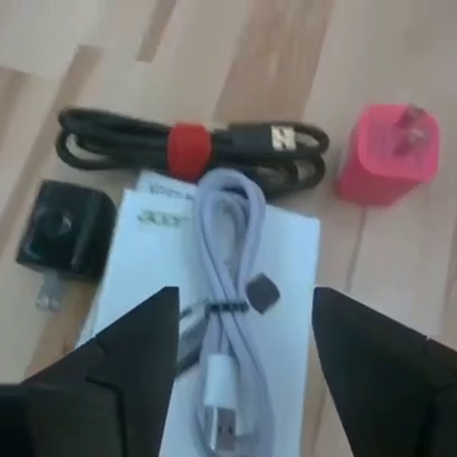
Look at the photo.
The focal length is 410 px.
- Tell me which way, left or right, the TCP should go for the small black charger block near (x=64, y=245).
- Pretty sure it's left.
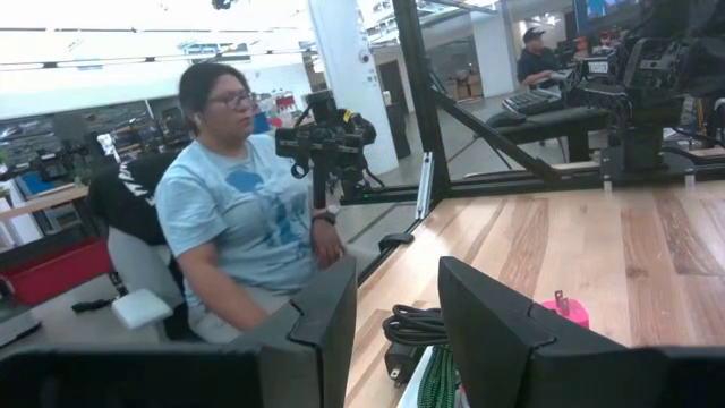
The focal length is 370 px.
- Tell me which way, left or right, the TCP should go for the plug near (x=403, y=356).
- Pretty sure it's right.
